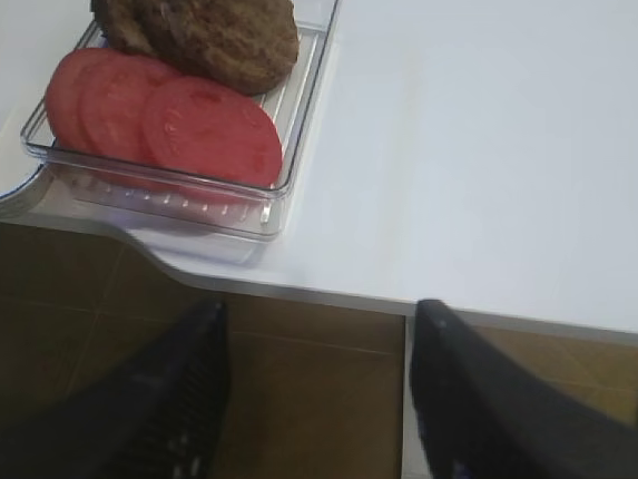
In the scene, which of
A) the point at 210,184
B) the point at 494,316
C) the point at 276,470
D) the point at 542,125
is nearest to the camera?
the point at 210,184

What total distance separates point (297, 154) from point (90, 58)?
0.122m

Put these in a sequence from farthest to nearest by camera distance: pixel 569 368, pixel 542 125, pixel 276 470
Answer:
pixel 569 368
pixel 276 470
pixel 542 125

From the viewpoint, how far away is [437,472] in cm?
10.4

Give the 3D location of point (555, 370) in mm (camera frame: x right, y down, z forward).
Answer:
(490, 271, 1138)

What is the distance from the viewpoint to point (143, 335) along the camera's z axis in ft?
3.789

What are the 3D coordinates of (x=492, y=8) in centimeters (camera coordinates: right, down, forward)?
(13.2, -17.6, 41.1)

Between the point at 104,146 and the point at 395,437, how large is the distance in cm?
95.6

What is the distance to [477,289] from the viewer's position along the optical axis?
292 mm

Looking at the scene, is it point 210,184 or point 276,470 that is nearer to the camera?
point 210,184

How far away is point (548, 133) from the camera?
350 mm

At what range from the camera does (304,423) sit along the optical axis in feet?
3.572

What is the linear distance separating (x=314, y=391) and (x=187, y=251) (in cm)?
88.3

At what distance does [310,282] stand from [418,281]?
58 millimetres

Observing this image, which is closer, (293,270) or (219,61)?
(293,270)

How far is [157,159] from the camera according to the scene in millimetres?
271

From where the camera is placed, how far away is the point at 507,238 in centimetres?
30.8

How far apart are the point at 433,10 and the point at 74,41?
0.257 m

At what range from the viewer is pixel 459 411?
0.290ft

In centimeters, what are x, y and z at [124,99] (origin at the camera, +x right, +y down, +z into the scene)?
(-10.2, -7.4, 28.7)

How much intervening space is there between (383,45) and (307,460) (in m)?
0.878

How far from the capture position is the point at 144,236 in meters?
0.296
